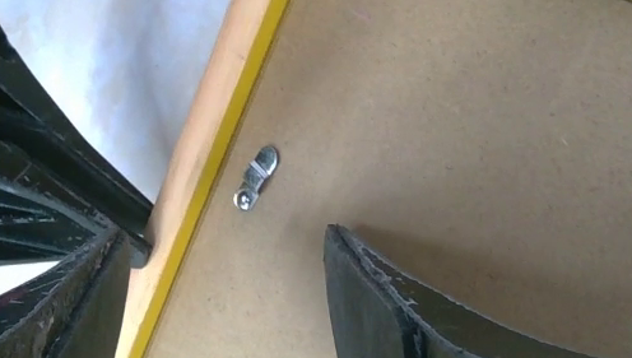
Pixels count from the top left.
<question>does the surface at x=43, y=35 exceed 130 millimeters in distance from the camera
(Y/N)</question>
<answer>Y</answer>
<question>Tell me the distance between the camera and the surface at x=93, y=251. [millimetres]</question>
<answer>116</answer>
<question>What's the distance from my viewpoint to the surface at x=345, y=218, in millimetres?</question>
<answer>162</answer>
